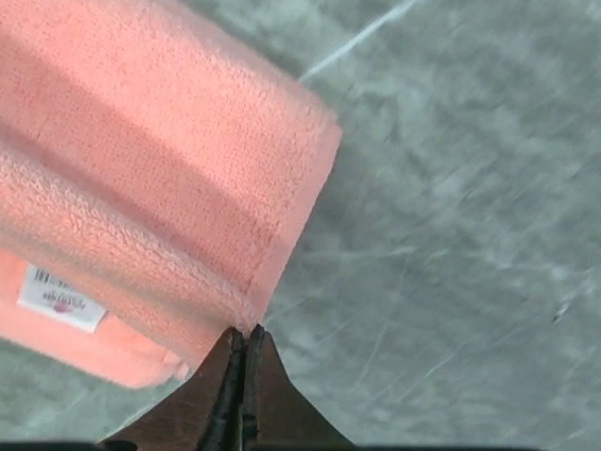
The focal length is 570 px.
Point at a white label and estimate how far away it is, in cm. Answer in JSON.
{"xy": [45, 294], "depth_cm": 20.8}
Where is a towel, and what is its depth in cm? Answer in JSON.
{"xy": [10, 106], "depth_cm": 18.4}
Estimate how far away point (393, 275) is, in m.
0.24
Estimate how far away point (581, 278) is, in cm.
25.6
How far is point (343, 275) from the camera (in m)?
0.24
